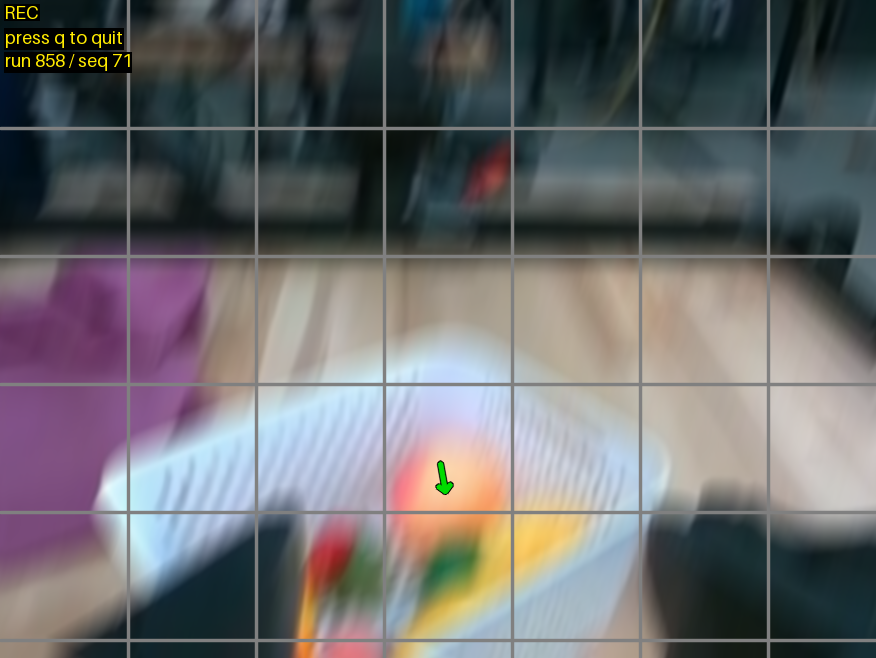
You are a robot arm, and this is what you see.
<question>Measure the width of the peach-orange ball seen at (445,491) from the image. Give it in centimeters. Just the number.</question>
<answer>5.5</answer>
